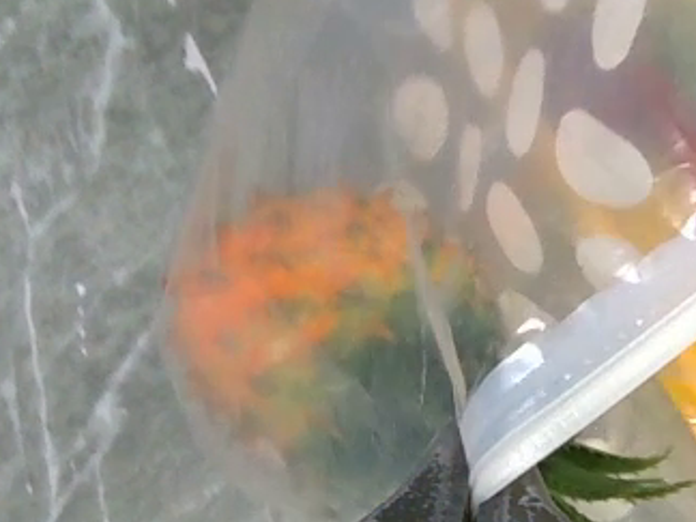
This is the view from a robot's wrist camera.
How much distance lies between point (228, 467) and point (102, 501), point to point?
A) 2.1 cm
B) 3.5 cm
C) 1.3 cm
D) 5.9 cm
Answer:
D
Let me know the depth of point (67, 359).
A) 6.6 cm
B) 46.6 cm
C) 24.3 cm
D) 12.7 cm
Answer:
B
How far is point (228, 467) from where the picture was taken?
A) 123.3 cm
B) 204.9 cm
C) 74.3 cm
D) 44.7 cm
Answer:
D
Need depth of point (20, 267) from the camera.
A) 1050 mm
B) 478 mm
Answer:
B
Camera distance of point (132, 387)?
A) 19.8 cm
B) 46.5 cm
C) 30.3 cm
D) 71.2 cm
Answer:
B
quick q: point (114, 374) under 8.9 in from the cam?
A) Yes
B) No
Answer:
B
